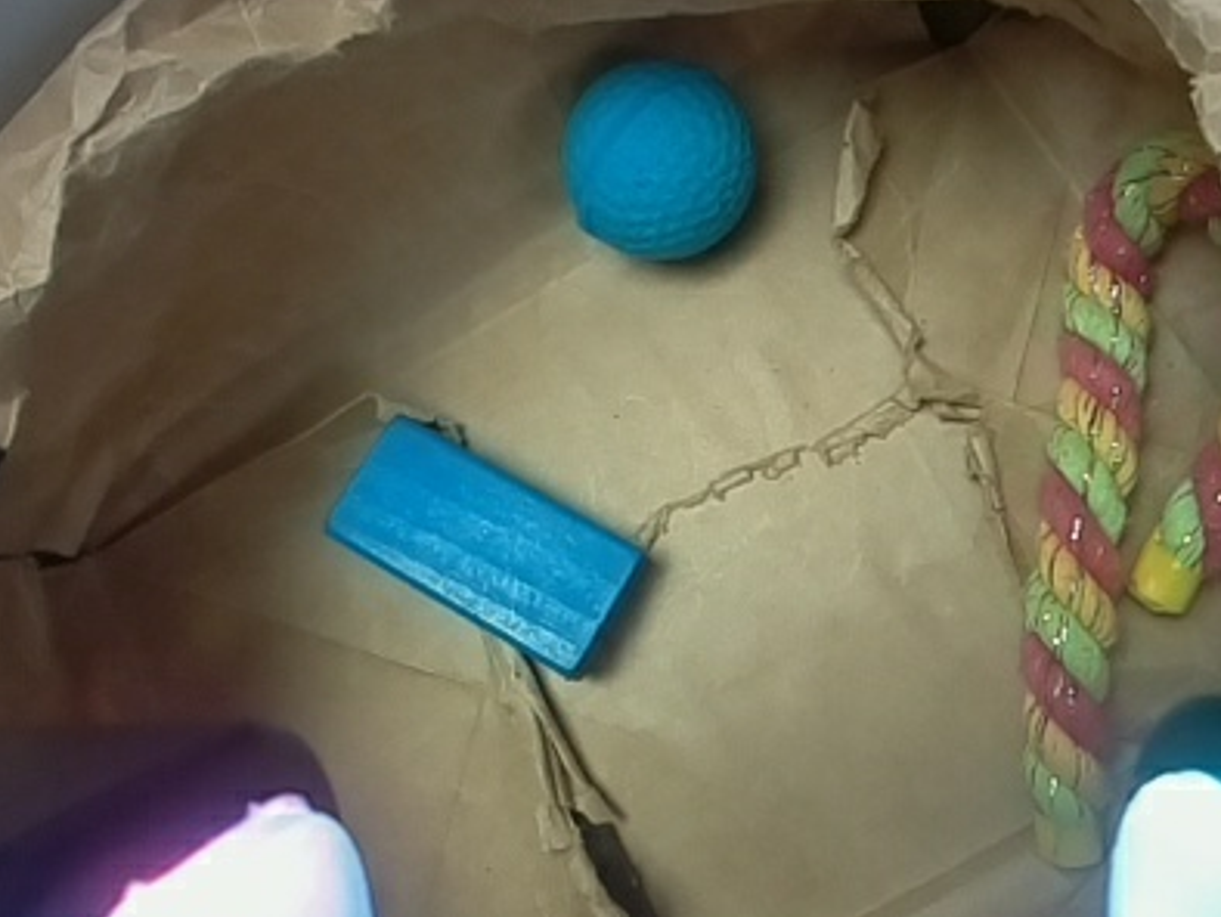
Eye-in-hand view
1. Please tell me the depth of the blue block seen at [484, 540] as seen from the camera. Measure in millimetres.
Maybe 211 millimetres.
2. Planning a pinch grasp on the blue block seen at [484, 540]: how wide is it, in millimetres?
Somewhere near 30 millimetres.
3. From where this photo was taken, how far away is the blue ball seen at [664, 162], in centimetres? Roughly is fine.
The depth is 20 centimetres.
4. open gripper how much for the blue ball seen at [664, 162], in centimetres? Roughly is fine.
Probably around 4 centimetres.
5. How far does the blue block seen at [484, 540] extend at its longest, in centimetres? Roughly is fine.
About 6 centimetres.
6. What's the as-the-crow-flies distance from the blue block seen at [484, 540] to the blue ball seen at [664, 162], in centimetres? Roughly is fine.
Straight line: 9 centimetres.
